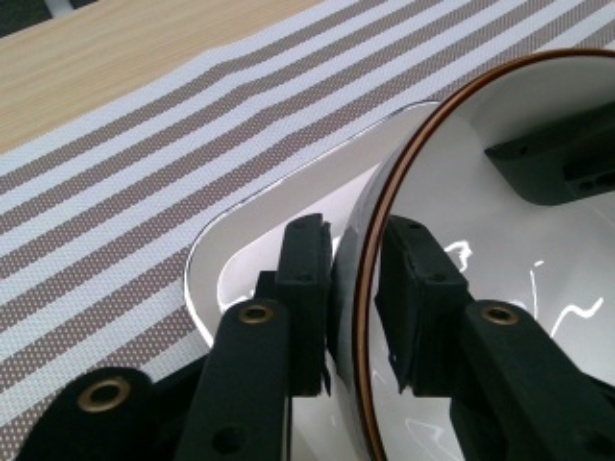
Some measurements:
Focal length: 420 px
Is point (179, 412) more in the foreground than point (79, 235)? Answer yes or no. Yes.
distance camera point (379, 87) 22.6 centimetres.
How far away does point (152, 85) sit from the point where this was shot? 23.4 centimetres.
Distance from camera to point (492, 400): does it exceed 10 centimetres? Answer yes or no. No.
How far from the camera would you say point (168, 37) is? 25.8 centimetres.
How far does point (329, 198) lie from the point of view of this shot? 18.6 centimetres.
